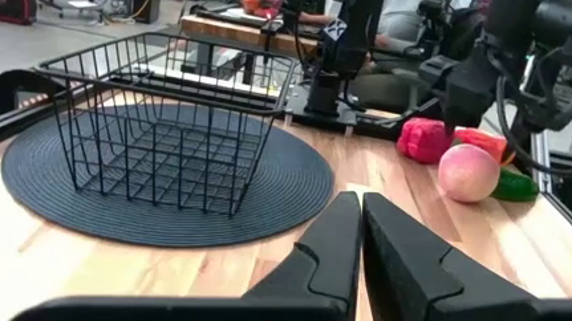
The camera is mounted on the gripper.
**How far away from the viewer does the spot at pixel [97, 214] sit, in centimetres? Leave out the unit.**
43

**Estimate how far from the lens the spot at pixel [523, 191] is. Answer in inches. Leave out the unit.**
24

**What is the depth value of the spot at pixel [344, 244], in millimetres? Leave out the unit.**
75

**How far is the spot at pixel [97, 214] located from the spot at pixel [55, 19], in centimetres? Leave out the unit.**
571

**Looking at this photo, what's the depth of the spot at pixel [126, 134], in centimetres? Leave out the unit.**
59

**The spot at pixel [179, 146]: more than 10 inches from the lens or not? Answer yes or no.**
yes

